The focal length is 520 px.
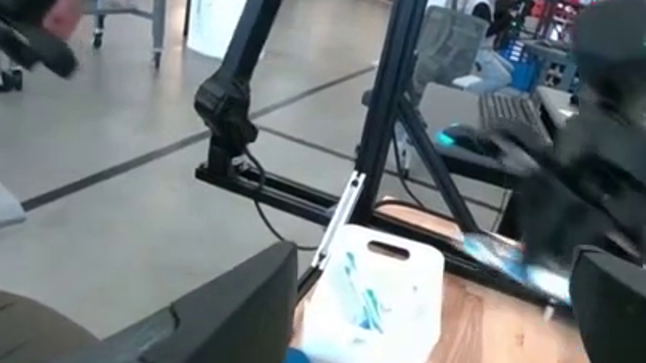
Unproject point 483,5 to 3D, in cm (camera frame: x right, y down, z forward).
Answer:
(135.9, -148.7, 423.2)

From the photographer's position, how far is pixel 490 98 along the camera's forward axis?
60.15 inches

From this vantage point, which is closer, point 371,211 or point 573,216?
point 573,216

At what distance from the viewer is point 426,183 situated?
955 millimetres

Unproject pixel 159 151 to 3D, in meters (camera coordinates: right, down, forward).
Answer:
(-0.867, -0.165, 2.914)

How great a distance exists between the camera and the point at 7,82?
3240mm

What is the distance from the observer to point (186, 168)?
109.74 inches

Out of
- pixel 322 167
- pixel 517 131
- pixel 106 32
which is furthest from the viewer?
pixel 106 32

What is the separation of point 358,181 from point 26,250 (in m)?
1.672

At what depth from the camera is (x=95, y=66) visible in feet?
12.972

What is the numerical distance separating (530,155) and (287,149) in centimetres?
284.1

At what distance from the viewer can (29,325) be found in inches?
27.38

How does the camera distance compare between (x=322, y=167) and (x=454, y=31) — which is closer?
(x=322, y=167)

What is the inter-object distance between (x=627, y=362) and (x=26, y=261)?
2.162 m

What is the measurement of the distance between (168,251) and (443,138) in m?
1.377

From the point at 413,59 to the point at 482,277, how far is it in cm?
33.2

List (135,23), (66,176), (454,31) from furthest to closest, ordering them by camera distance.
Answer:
(135,23) > (454,31) > (66,176)

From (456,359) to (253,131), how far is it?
474 millimetres

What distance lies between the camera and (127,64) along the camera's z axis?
414.2 centimetres

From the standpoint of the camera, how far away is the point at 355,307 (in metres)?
0.609

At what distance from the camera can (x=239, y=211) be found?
2.503 meters

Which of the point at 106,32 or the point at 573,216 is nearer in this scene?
the point at 573,216

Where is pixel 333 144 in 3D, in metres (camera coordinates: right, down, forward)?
(0.077, -0.238, 3.374)
